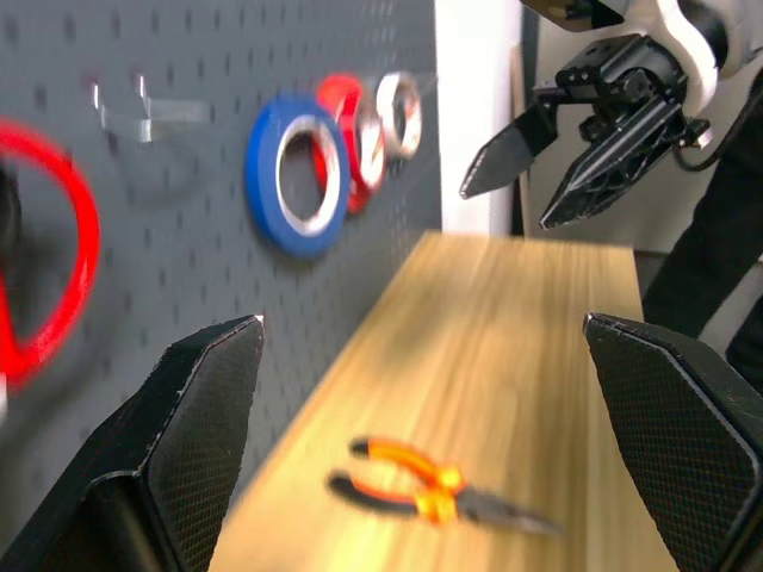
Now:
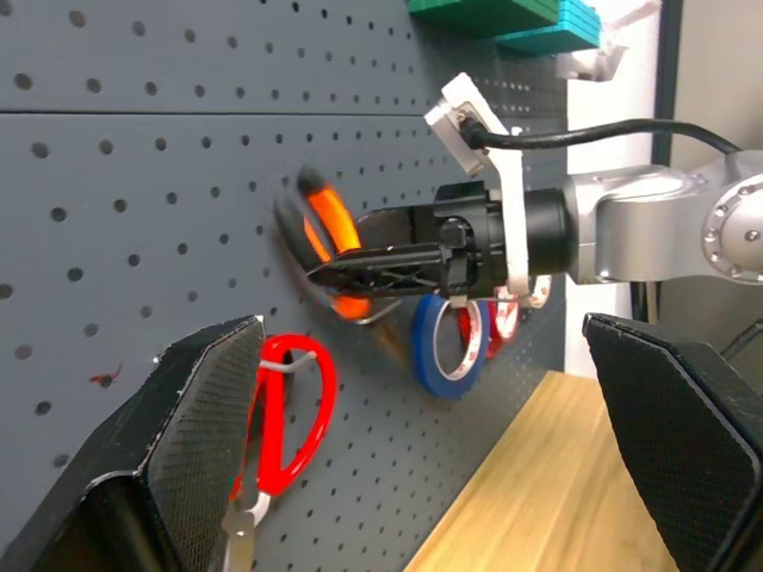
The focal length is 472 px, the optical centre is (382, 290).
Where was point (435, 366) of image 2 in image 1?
[283, 217]
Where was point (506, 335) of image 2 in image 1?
[371, 184]
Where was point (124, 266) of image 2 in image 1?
out of view
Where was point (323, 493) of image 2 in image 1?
hidden
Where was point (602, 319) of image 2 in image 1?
on the gripper
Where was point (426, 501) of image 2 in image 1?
[296, 374]
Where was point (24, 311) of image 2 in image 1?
out of view
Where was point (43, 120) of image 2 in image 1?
out of view
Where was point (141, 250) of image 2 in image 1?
out of view
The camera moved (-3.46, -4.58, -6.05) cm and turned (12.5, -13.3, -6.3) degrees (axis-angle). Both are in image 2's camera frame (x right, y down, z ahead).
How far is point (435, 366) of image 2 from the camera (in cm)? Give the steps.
In image 1: (283, 217)
Lens distortion: small
Corrected for the turn = (283, 217) rotated by (-12.5, 13.3, 6.3) degrees = (397, 317)
Parallax in y = 317 − 366 = -49 px
Pixels from centre = 317 − 290 = 27 px
Depth = (focal length × move down − pixels from centre × move ahead) / parallax = (472 × (-4.58) − 27 × (-6.05)) / (-49) = (-2161.76 − (-163.35)) / (-49) = -1998.41 / (-49) = 40.8 cm
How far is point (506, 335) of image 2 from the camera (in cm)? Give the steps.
In image 1: (371, 184)
Lens distortion: small
Corrected for the turn = (371, 184) rotated by (-12.5, 13.3, 6.3) degrees = (487, 293)
Parallax in y = 293 − 335 = -42 px
Pixels from centre = 293 − 290 = 3 px
Depth = (focal length × move down − pixels from centre × move ahead) / parallax = (472 × (-4.58) − 3 × (-6.05)) / (-42) = (-2161.76 − (-18.15)) / (-42) = -2143.61 / (-42) = 51.0 cm
